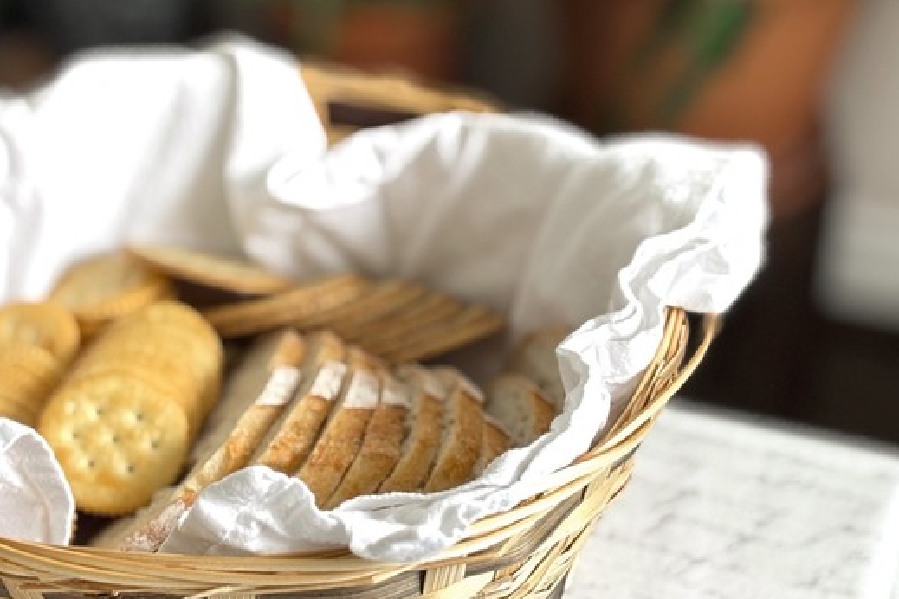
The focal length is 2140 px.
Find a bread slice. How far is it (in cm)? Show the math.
Position in the image: (236, 438)
Endpoints: (123, 547), (329, 333)
Size in pixels = √((329 − 123)² + (547 − 333)²) = 297 px
Physical size ≈ 10.3 cm
Distance = focal length × physical size / size in pixels = 2140 × 10.3 / 297 = 74.2 cm
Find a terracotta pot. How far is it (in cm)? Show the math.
Position in the image: (742, 75)
Endpoints: (565, 37), (832, 61)
Size in pixels = √((832 − 565)² + (61 − 37)²) = 268 px
Physical size ≈ 16.4 cm
Distance = focal length × physical size / size in pixels = 2140 × 16.4 / 268 = 131.0 cm
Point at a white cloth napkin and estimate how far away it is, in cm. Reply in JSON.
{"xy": [265, 210], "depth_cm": 85.1}
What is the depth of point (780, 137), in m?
1.351
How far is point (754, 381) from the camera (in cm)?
129.7
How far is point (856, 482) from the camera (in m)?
0.790
